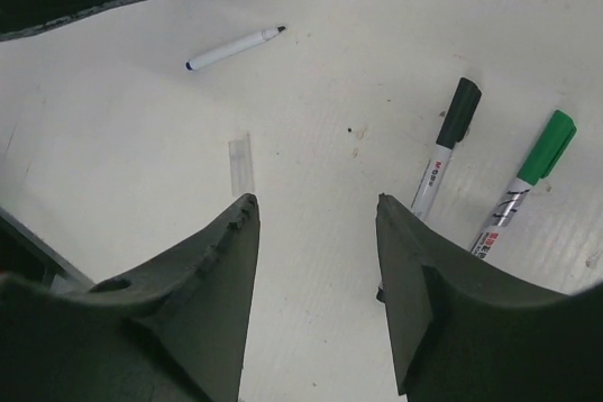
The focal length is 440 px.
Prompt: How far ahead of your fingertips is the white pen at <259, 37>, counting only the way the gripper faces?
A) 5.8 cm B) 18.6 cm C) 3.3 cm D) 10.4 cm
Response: B)

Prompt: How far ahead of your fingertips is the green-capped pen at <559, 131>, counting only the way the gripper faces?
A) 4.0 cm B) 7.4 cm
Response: B)

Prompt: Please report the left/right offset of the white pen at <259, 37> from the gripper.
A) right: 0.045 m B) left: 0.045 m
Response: B)

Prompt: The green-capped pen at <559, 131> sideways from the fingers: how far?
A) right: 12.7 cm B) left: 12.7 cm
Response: A)

